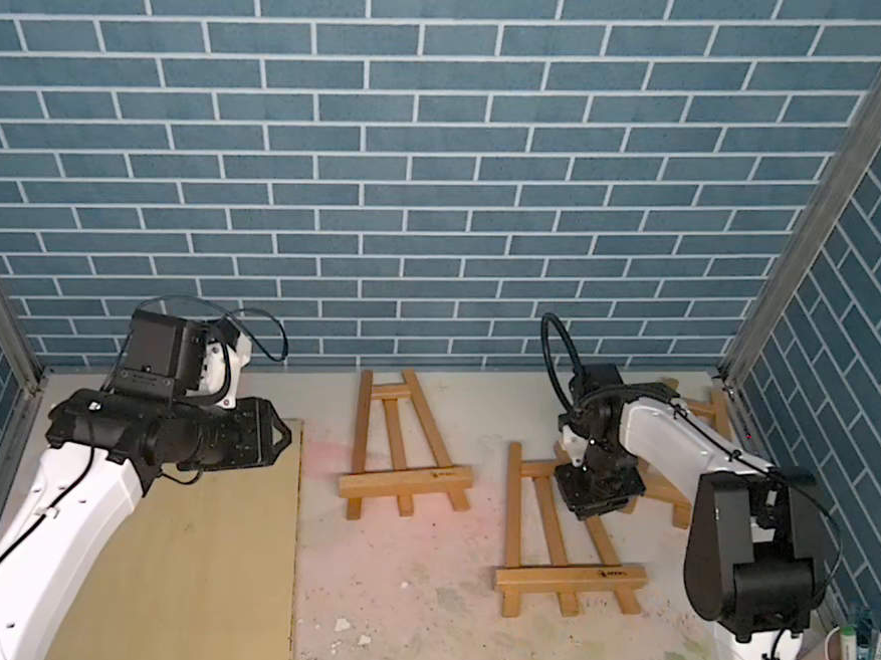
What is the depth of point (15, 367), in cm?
122.5
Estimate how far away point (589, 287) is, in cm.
114.1
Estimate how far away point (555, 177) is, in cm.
100.1
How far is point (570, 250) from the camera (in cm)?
109.1
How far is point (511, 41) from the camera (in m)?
0.871
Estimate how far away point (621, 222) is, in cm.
105.3
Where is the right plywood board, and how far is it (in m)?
(189, 607), 0.940 m
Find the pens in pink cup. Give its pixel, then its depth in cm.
(865, 646), 82.4 cm
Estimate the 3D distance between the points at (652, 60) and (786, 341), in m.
0.505
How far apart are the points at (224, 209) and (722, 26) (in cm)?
65.4
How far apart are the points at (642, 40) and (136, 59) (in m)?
0.596
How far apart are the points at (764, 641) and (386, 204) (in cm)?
70.7
